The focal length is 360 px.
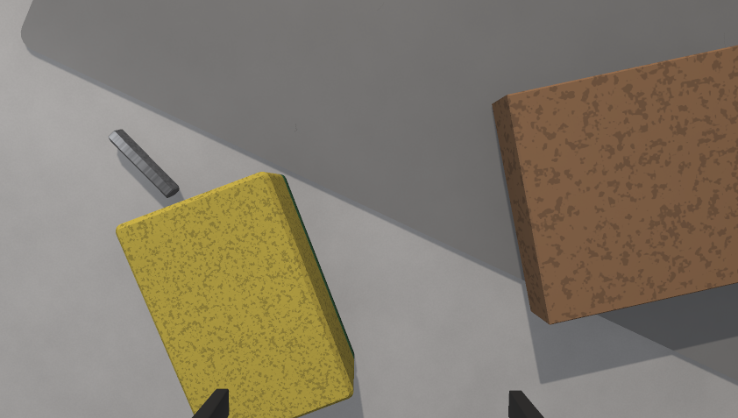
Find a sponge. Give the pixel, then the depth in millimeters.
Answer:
(242, 301), 153 millimeters

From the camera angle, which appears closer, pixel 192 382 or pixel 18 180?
pixel 192 382

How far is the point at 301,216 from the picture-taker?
0.19 metres

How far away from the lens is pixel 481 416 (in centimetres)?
19.8

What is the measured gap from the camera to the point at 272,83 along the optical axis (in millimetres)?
182

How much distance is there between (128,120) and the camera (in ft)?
0.60

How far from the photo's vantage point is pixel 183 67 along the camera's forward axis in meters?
0.18

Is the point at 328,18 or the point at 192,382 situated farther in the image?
the point at 328,18

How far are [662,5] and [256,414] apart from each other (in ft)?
0.91

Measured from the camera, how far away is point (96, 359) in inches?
7.49

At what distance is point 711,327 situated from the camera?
197 mm

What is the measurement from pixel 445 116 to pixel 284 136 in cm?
8.3

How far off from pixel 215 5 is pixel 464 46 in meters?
0.13

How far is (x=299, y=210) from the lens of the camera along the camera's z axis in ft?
0.62

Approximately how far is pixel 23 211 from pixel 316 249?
151 millimetres

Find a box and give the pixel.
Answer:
[626, 184]

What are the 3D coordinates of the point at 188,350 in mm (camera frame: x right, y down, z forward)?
(-77, 60, 153)

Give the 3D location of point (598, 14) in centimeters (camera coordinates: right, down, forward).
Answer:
(11.7, -9.9, 18.5)
